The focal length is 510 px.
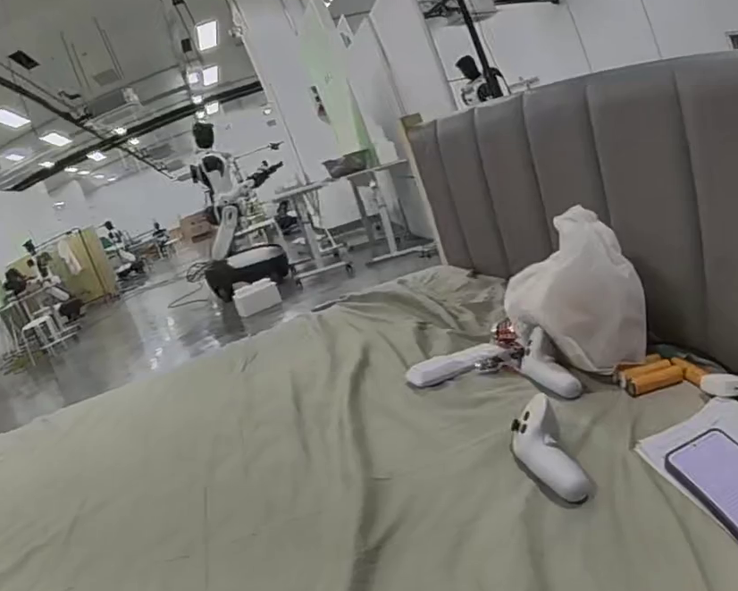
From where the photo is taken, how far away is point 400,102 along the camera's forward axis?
354.5cm

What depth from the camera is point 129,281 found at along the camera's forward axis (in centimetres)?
704.8

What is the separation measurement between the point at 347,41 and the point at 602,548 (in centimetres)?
453.7

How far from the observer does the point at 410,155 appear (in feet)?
4.192

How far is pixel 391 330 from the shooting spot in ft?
3.135

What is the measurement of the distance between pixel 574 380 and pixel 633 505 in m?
0.211

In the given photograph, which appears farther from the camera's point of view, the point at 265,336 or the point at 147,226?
the point at 147,226

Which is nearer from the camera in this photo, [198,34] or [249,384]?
[249,384]

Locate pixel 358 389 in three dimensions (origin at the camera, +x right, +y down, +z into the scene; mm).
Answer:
(-14, 137, 749)

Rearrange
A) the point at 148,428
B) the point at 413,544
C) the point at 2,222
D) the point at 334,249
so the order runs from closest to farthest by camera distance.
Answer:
1. the point at 413,544
2. the point at 148,428
3. the point at 334,249
4. the point at 2,222

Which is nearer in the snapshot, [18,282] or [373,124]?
[373,124]

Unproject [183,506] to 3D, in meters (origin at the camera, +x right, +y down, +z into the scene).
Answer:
(-0.220, 0.253, 0.546)

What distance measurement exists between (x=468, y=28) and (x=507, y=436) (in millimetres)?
1353

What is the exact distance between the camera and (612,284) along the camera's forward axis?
58.1cm

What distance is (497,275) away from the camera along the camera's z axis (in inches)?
42.47

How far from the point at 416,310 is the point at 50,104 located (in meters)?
8.251

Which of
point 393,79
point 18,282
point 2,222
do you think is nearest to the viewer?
point 393,79

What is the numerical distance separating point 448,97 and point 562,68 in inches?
296.09

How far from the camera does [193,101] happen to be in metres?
7.528

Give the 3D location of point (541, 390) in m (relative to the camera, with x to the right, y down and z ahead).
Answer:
(0.223, 0.107, 0.629)

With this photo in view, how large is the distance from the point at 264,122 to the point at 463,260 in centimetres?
704.3

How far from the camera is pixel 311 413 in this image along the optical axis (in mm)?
719

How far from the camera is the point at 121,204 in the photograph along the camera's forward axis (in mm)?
7194
